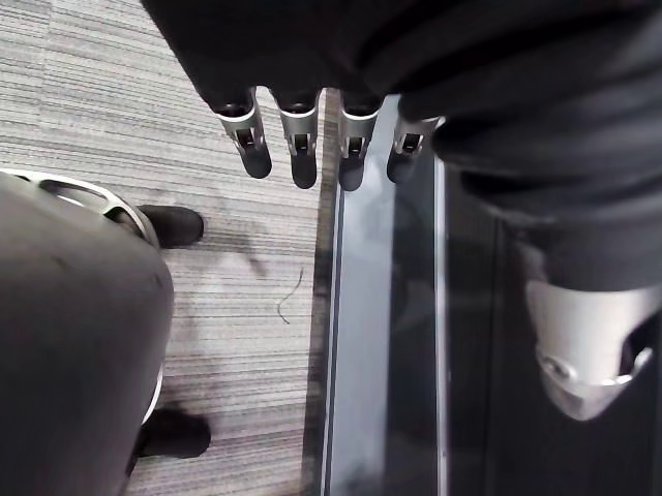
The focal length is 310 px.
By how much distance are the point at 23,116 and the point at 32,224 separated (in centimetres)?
50.5

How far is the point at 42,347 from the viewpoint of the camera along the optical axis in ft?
0.36

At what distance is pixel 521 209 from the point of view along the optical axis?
74 millimetres

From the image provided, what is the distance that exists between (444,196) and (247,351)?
0.47 m

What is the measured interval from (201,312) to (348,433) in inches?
12.77

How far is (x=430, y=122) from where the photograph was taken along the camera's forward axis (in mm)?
109

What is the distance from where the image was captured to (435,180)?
0.57 metres

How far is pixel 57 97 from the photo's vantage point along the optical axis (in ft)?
1.59

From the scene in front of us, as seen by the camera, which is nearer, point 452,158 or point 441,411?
point 452,158

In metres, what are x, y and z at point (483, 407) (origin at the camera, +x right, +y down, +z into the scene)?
(0.276, 0.288, 0.608)

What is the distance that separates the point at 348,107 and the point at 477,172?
0.06 m

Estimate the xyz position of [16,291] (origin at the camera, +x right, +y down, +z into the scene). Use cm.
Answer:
(-11.2, 1.2, 10.8)

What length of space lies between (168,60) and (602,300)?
0.68m

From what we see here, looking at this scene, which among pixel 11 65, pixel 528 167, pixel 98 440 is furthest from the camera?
pixel 11 65

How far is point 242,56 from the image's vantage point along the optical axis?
2.86 inches

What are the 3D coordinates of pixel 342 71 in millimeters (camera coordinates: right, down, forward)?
(1, -43, 73)

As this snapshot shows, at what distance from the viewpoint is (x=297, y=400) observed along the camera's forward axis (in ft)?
2.04

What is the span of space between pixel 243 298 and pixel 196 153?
27.2 centimetres

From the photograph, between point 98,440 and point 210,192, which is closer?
point 98,440

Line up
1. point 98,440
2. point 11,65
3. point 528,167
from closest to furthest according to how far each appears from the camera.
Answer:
point 528,167 < point 98,440 < point 11,65

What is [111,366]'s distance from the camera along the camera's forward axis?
147 millimetres

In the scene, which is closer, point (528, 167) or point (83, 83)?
point (528, 167)

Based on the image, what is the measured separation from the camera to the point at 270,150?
0.60 metres
